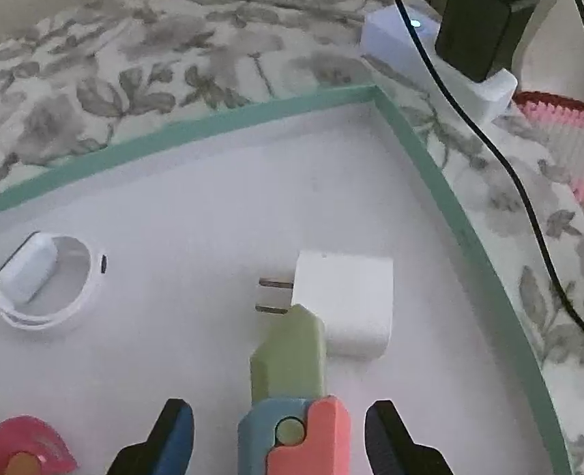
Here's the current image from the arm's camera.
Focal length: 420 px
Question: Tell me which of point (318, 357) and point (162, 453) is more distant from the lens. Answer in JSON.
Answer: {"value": "point (318, 357)"}

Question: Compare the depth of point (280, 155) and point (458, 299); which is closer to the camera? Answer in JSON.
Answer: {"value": "point (458, 299)"}

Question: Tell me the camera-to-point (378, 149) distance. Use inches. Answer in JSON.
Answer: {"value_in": 9.6}

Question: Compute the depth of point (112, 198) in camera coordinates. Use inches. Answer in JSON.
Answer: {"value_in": 8.9}

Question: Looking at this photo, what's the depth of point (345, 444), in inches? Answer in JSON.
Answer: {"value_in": 5.5}

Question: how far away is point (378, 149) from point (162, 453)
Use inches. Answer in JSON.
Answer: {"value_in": 8.1}

